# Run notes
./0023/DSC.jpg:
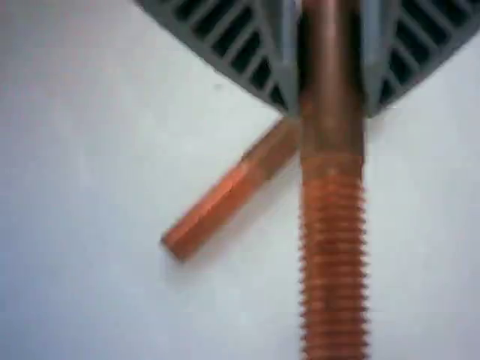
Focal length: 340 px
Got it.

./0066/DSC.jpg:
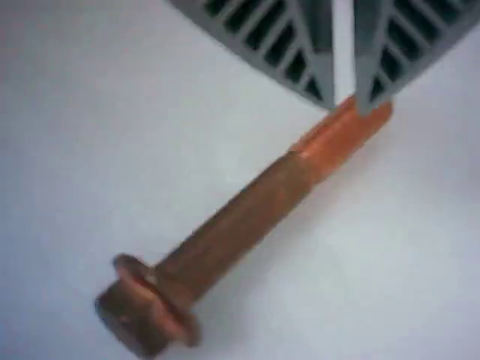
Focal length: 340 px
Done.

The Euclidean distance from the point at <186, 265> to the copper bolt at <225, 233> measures 2.0 cm.
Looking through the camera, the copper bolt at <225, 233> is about 14.0 cm away.
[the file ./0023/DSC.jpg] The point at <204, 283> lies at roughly 23.9 cm from the camera.
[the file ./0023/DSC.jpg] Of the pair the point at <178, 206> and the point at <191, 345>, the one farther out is the point at <191, 345>.
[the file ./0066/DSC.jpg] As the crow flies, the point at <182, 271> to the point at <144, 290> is 1.6 cm.
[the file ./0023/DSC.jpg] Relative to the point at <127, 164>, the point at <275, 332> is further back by 5.7 cm.
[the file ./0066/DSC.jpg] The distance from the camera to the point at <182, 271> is 13.7 cm.
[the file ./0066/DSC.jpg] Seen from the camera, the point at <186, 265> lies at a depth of 13.7 cm.
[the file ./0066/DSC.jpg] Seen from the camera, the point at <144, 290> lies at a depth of 12.9 cm.
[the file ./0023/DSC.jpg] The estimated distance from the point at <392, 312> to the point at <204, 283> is 13.8 cm.
